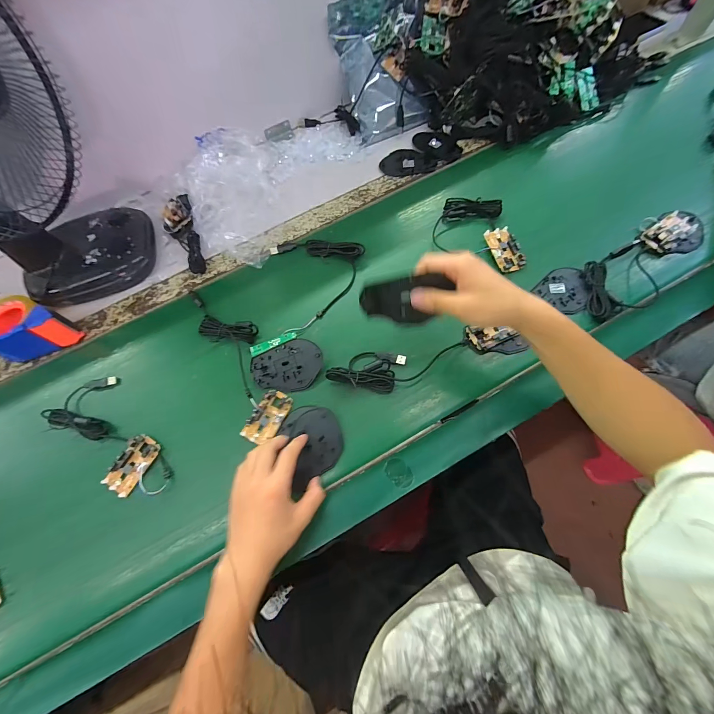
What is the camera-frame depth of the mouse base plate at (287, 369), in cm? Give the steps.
Edge pixels: (250, 365), (323, 365)
Actual span across the view ≈ 11.1 cm
Span in pixels = 323 − 250 = 73 px
Focal length ≈ 310 px
Distance = focal length × actual span / span in pixels = 310 × 11.1 / 73 = 47.1 cm
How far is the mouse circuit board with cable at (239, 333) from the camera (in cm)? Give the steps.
Edge pixels: (193, 291), (255, 445)
Actual span across the view ≈ 25.7 cm
Span in pixels = √((255 − 193)² + (445 − 291)²) = 166 px
Distance = focal length × actual span / span in pixels = 310 × 25.7 / 166 = 48.0 cm
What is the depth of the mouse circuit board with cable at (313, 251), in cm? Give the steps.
Edge pixels: (286, 242), (260, 355)
Actual span across the view ≈ 19.2 cm
Span in pixels = √((286 − 260)² + (355 − 242)²) = 116 px
Distance = focal length × actual span / span in pixels = 310 × 19.2 / 116 = 51.3 cm
